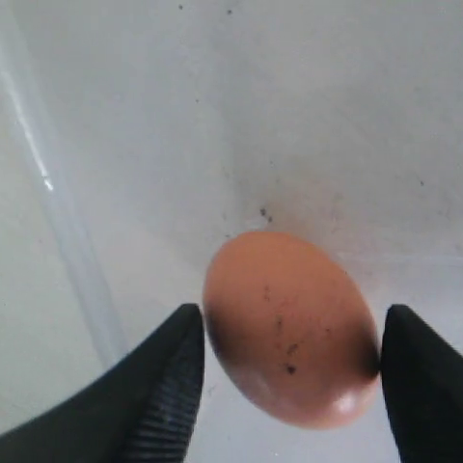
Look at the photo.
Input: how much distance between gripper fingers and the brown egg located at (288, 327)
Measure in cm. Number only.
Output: 0.8
